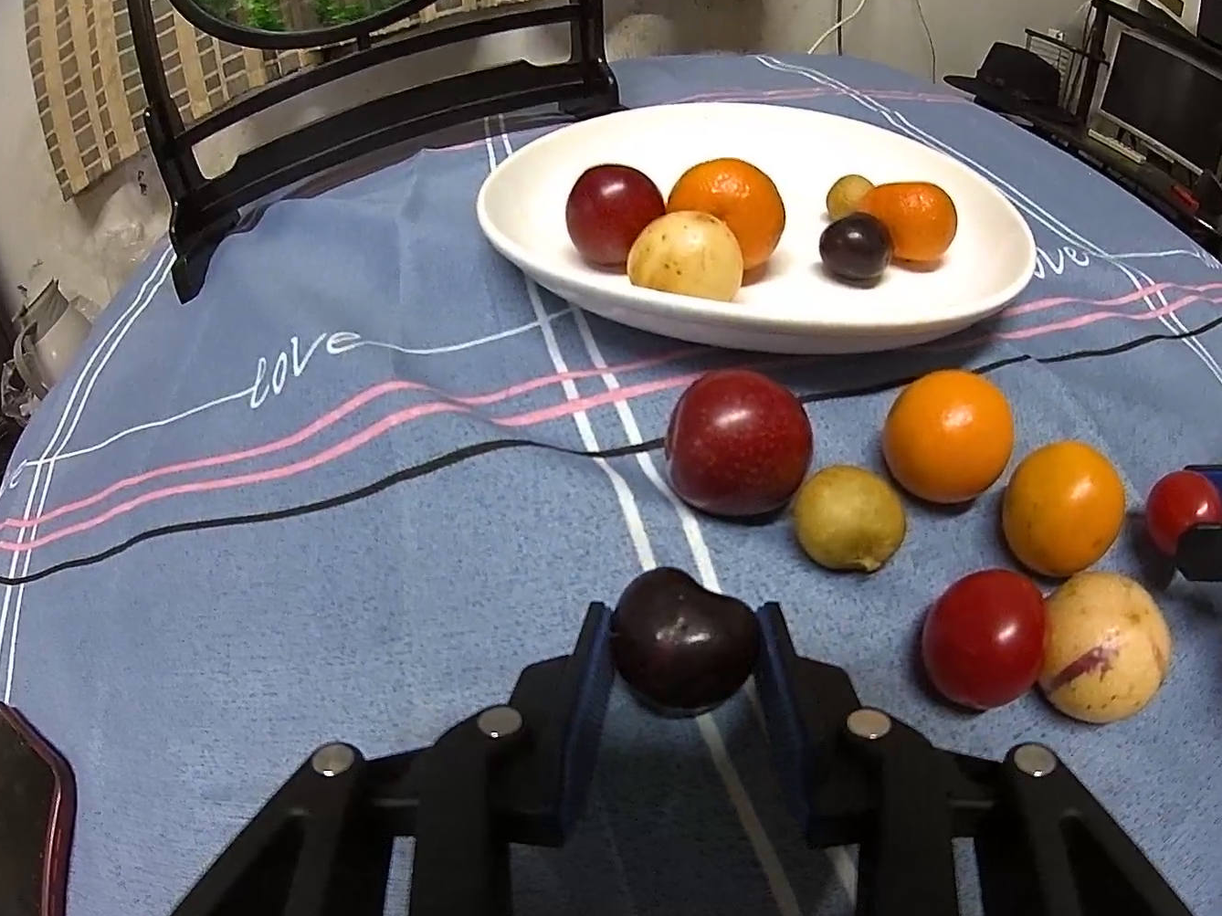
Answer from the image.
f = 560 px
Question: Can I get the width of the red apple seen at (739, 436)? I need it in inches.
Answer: Approx. 1.4 inches

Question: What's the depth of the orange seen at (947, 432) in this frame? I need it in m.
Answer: Approx. 0.133 meters

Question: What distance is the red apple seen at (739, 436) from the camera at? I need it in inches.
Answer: Approx. 5.0 inches

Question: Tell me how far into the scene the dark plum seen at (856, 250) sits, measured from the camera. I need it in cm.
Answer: Approx. 19.7 centimeters

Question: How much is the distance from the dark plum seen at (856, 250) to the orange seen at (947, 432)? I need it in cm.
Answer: Approx. 9.9 centimeters

